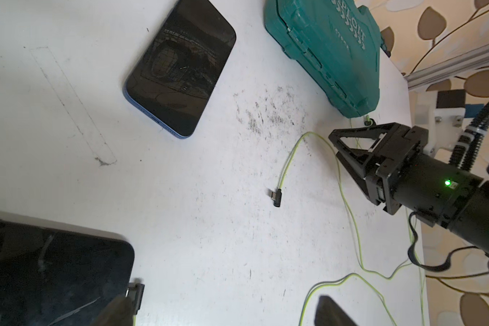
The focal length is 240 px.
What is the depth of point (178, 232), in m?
0.217
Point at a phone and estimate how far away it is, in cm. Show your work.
Pixel: (173, 77)
Opposite edges: (153, 40), (216, 81)
Apparent span = sqrt((216 - 153)^2 + (81 - 40)^2) = 75 px
Actual span: about 7.0 cm
Distance from the camera = focal length * actual span / apparent span = 240 * 7.0 / 75 = 22.4 cm
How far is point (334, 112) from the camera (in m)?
0.420
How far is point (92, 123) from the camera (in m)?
0.185
